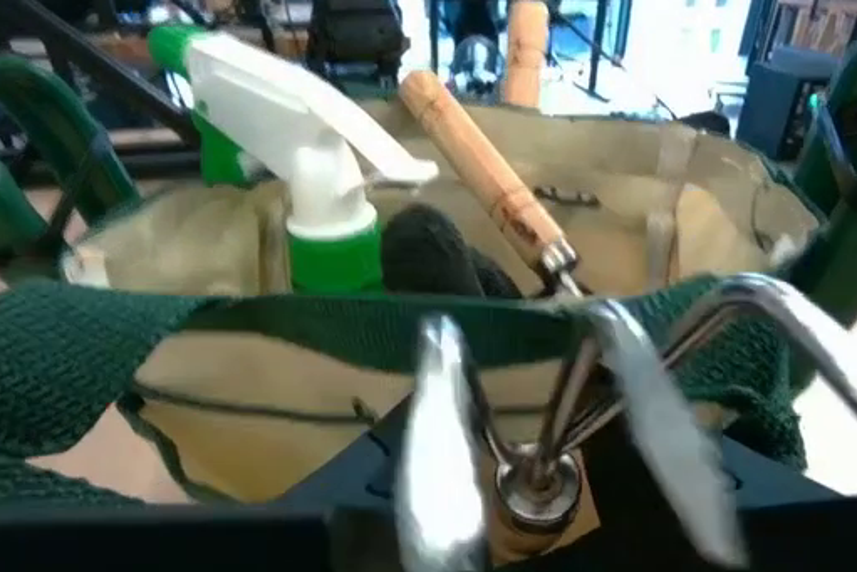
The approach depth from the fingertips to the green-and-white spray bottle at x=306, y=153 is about 0.059 m.
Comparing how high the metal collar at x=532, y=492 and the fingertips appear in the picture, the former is lower.
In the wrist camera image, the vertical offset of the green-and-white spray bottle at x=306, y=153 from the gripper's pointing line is 0.040 m up.
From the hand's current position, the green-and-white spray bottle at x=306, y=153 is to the left.
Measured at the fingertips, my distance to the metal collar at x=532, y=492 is 0.025 m.
